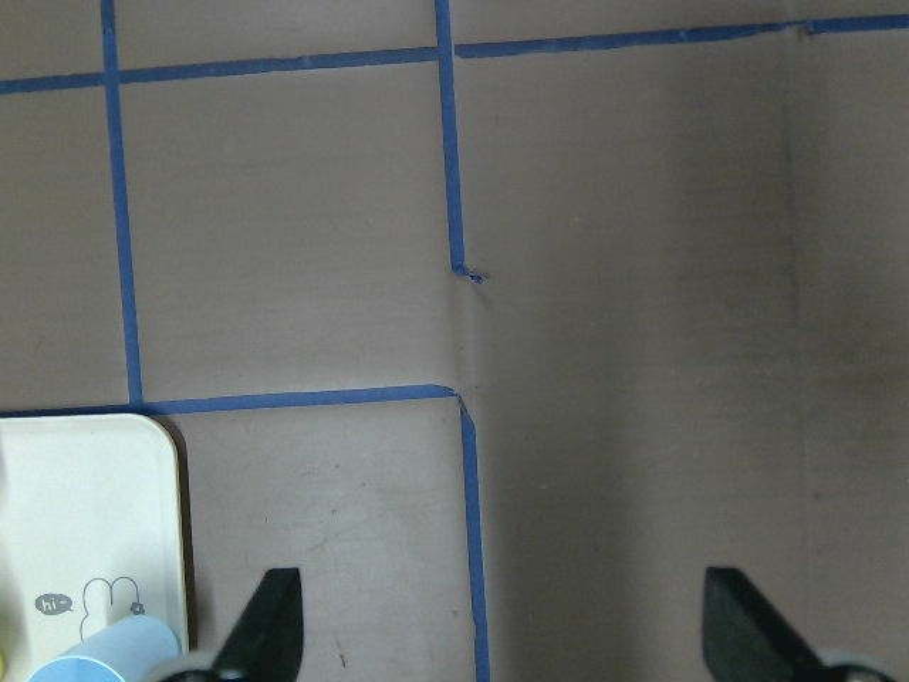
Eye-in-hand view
the cup left-right relation to gripper ... left
the cup range from camera (mm) ... 438
wrist-cam vertical offset from the tool axis to the cup (mm; count up as positive) ... -175
